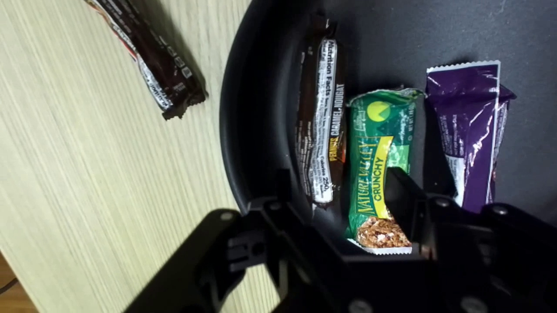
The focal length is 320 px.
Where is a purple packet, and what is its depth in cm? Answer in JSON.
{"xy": [470, 121], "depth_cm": 19.3}
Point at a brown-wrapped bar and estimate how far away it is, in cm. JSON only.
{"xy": [152, 61], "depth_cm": 21.5}
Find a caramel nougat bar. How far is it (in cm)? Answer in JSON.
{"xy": [322, 121], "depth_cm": 21.3}
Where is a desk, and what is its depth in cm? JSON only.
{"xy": [87, 182], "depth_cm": 30.5}
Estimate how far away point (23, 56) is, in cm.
25.8
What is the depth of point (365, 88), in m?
0.225
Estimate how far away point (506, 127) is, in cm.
22.1
